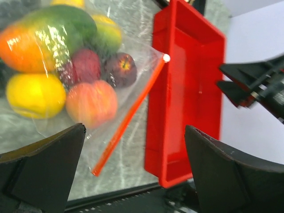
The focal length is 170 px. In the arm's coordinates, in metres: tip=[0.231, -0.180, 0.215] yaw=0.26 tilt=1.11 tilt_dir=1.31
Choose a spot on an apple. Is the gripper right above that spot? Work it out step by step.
Apple: at (84, 65)
Going straight down, the gripper lands at: (58, 118)
Error right in the picture ≈ 0.008 m
Error up in the picture ≈ 0.074 m
Picture right, in the arm's axes = (cos(yaw), sin(yaw)) = (cos(0.26), sin(0.26)) = (0.966, 0.257)
Picture up, in the arm's axes = (-sin(yaw), cos(yaw)) = (-0.257, 0.966)
Move = error right · picture right + error up · picture up = 0.008 · (0.966, 0.257) + 0.074 · (-0.257, 0.966) = (-0.011, 0.074) m
Goal = tip + move = (0.231, -0.180) + (-0.011, 0.074) = (0.220, -0.106) m
Length of the move = √((-0.011)² + 0.074²) = 0.075 m
Lined up (within 0.02 m)? 0.075 ≥ 0.02, so no
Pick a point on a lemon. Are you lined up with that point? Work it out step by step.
Lemon: at (35, 95)
Going straight down, the gripper lands at: (58, 118)
Error right in the picture ≈ -0.044 m
Error up in the picture ≈ 0.031 m
Picture right, in the arm's axes = (cos(yaw), sin(yaw)) = (cos(0.26), sin(0.26)) = (0.966, 0.257)
Picture up, in the arm's axes = (-sin(yaw), cos(yaw)) = (-0.257, 0.966)
Move = error right · picture right + error up · picture up = -0.044 · (0.966, 0.257) + 0.031 · (-0.257, 0.966) = (-0.050, 0.019) m
Goal = tip + move = (0.231, -0.180) + (-0.050, 0.019) = (0.181, -0.161) m
Length of the move = √((-0.050)² + 0.019²) = 0.053 m
Lined up (within 0.02 m)? 0.053 ≥ 0.02, so no
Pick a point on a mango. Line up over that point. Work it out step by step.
Mango: at (48, 33)
Going straight down, the gripper lands at: (58, 118)
Error right in the picture ≈ -0.039 m
Error up in the picture ≈ 0.101 m
Picture right, in the arm's axes = (cos(yaw), sin(yaw)) = (cos(0.26), sin(0.26)) = (0.966, 0.257)
Picture up, in the arm's axes = (-sin(yaw), cos(yaw)) = (-0.257, 0.966)
Move = error right · picture right + error up · picture up = -0.039 · (0.966, 0.257) + 0.101 · (-0.257, 0.966) = (-0.064, 0.088) m
Goal = tip + move = (0.231, -0.180) + (-0.064, 0.088) = (0.167, -0.092) m
Length of the move = √((-0.064)² + 0.088²) = 0.109 m
Lined up to begin with (within 0.02 m)? 0.109 ≥ 0.02, so no
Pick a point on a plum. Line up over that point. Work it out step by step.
Plum: at (121, 68)
Going straight down, the gripper lands at: (58, 118)
Error right in the picture ≈ 0.075 m
Error up in the picture ≈ 0.083 m
Picture right, in the arm's axes = (cos(yaw), sin(yaw)) = (cos(0.26), sin(0.26)) = (0.966, 0.257)
Picture up, in the arm's axes = (-sin(yaw), cos(yaw)) = (-0.257, 0.966)
Move = error right · picture right + error up · picture up = 0.075 · (0.966, 0.257) + 0.083 · (-0.257, 0.966) = (0.051, 0.099) m
Goal = tip + move = (0.231, -0.180) + (0.051, 0.099) = (0.282, -0.081) m
Length of the move = √(0.051² + 0.099²) = 0.111 m
Lined up to begin with (within 0.02 m)? 0.111 ≥ 0.02, so no
